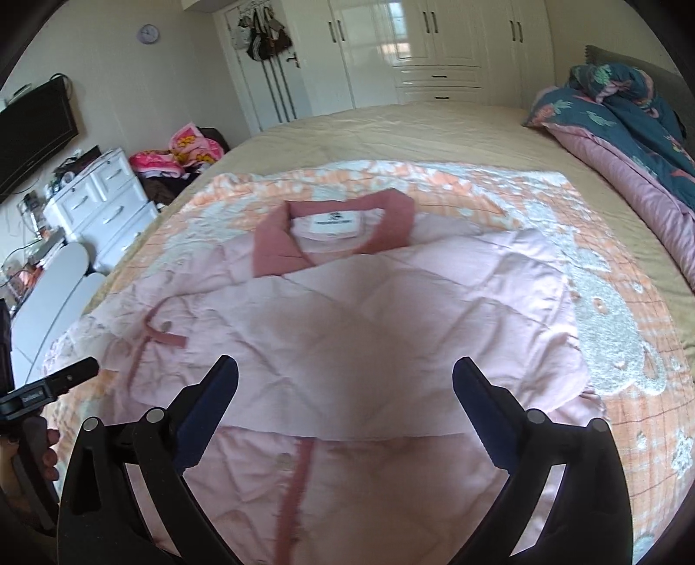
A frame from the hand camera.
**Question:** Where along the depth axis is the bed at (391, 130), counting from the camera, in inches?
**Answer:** approximately 32.1 inches

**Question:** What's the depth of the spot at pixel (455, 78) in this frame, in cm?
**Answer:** approximately 165.1 centimeters

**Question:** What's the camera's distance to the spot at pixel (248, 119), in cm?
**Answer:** approximately 270.1 centimeters

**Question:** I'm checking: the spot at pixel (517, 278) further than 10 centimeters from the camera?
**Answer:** yep

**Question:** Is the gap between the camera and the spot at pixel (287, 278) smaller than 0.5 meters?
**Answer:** yep

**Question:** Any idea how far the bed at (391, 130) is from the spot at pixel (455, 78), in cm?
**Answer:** approximately 171.1 centimeters

